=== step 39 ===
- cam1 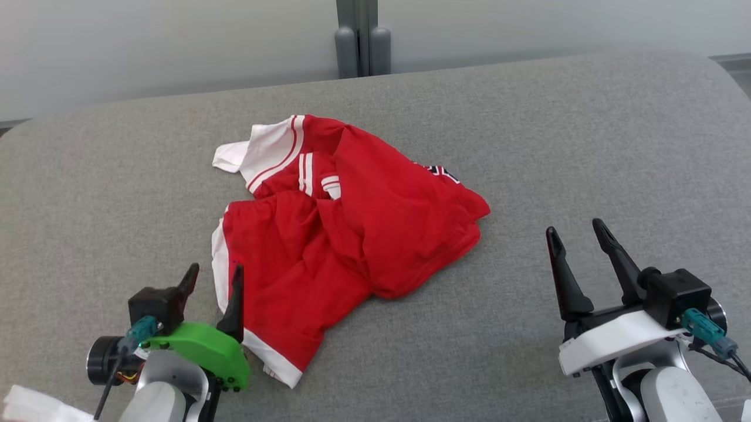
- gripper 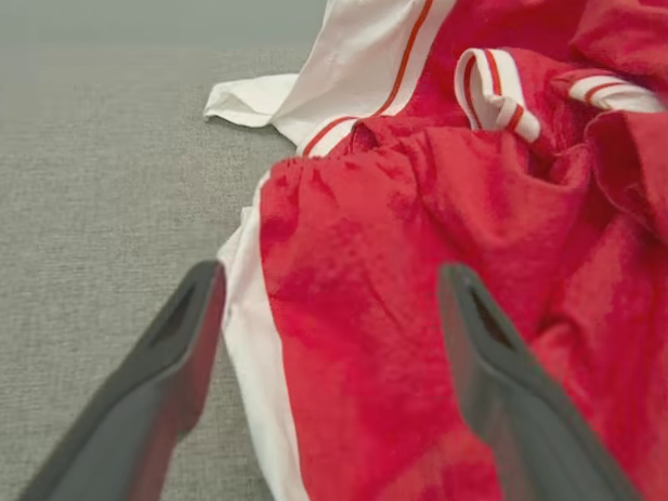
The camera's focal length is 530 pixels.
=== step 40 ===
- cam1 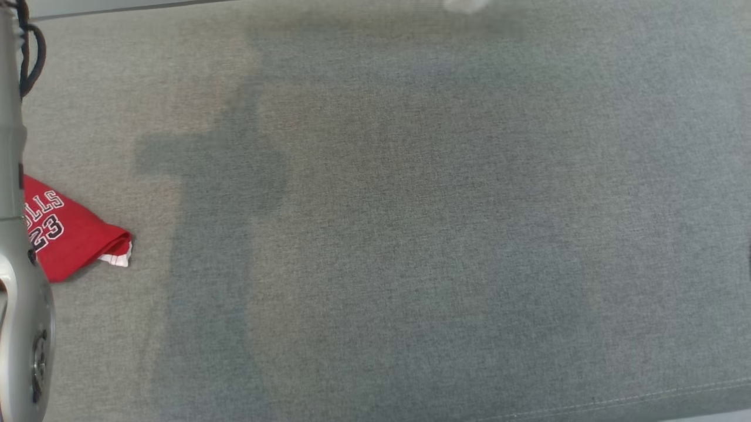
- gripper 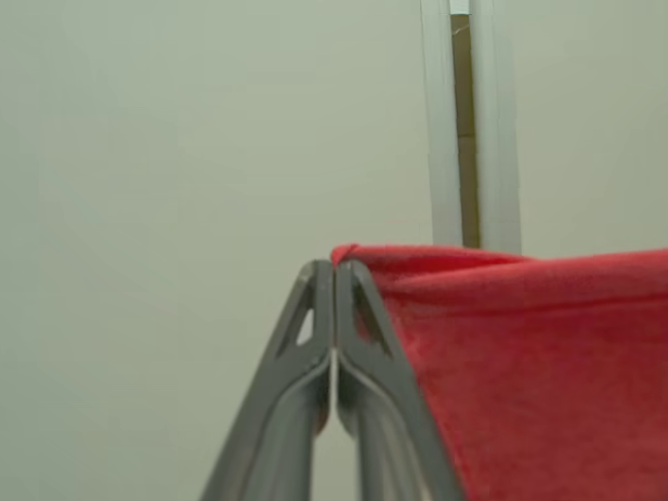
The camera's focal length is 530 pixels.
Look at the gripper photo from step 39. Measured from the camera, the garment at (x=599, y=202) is 185 millimetres away.
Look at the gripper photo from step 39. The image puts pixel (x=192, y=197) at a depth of 236 millimetres.
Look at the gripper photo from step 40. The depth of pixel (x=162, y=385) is 473 millimetres.
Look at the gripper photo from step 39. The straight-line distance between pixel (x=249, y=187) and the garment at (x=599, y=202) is 144 millimetres.
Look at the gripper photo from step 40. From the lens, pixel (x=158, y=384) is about 472 millimetres away.
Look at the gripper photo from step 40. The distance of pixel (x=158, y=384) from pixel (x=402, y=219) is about 273 millimetres.
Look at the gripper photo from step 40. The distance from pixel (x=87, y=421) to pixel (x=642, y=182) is 577 millimetres.
